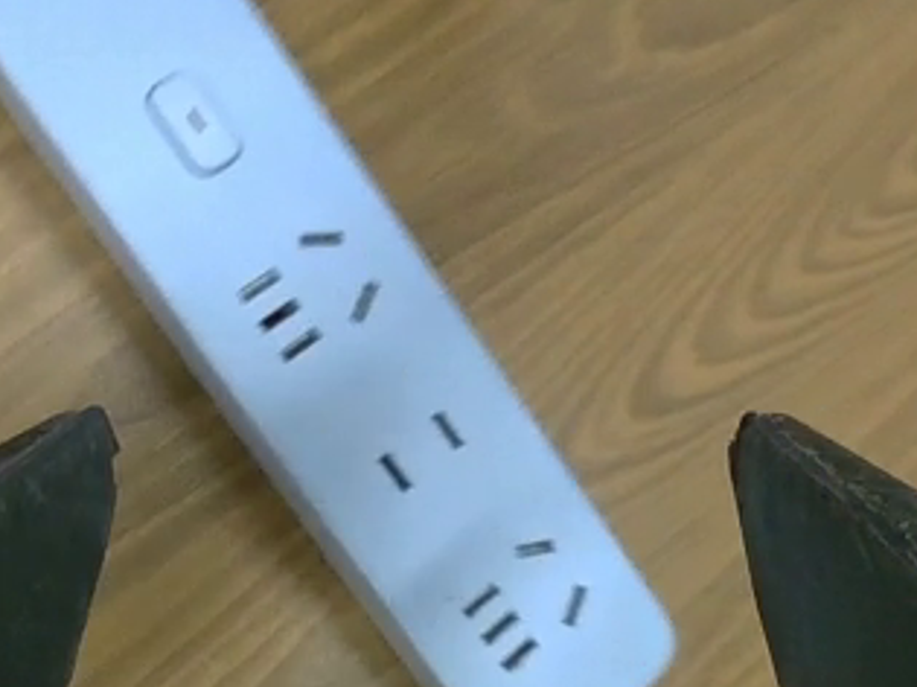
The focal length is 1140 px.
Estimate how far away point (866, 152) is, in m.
0.29
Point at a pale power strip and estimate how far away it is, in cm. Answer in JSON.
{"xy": [344, 353], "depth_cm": 20.3}
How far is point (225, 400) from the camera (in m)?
0.20
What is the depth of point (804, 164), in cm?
28.4
